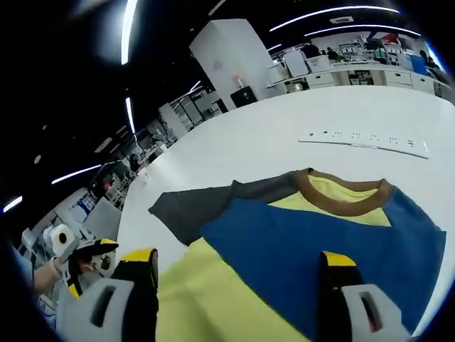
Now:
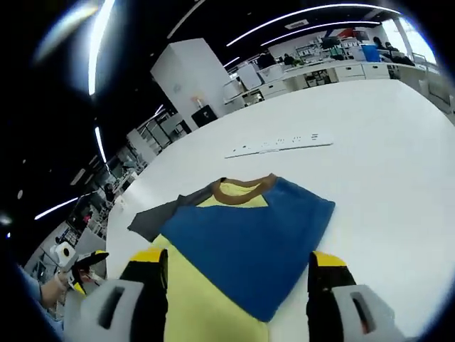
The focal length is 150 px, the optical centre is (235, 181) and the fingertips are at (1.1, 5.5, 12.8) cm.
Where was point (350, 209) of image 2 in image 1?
out of view
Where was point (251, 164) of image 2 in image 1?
[340, 156]
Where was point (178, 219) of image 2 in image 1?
[236, 218]
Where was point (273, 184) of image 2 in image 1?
[390, 195]
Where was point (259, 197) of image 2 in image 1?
[378, 211]
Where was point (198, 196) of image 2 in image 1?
[270, 188]
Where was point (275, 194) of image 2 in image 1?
[395, 209]
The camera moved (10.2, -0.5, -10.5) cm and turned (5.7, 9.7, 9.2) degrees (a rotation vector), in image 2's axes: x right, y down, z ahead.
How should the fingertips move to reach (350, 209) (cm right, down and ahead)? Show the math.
In image 1: out of view, so can't triangulate
Depth by eye ≈ 13.9 cm
Right of the camera ≈ 13.8 cm
Down from the camera ≈ 3.4 cm
Offset = (right, down, depth) - fingertips = (13.8, 3.4, 13.9) - (1.1, 5.5, 12.8) = (12.7, -2.1, 1.1) cm
Is that point where the fingertips would close? no
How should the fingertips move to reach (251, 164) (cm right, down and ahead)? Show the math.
In image 1: (340, 156)
Lens distortion: too large to triangulate
Depth by eye ≈ 33.9 cm
Right of the camera = (x - centre x) * depth / focal length = (251 - 235) * 33.9 / 150 = 3.6 cm
Down from the camera = (y - centre y) * depth / focal length = (164 - 181) * 33.9 / 150 = -3.8 cm
Offset = (right, down, depth) - fingertips = (3.6, -3.8, 33.9) - (1.1, 5.5, 12.8) = (2.5, -9.3, 21.1) cm
Is that point where the fingertips would close? no
